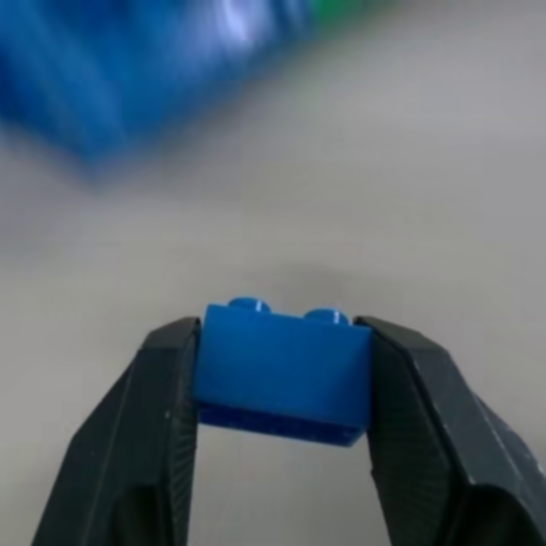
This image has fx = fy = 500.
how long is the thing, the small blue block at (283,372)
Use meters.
0.031
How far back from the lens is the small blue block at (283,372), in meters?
0.088
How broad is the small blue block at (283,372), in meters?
0.022
